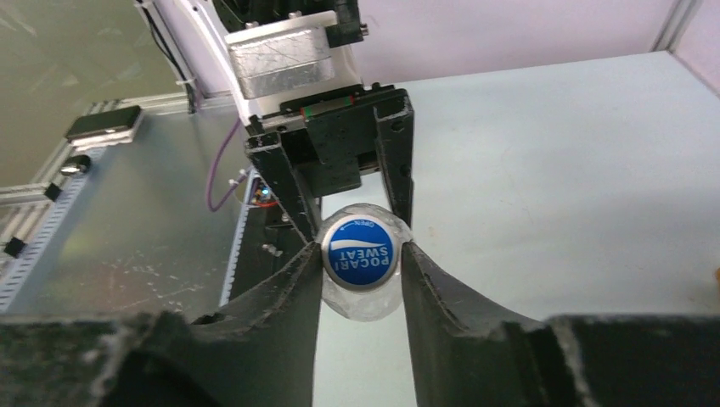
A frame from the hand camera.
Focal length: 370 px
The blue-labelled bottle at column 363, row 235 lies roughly 0.6 in from the fingertips.
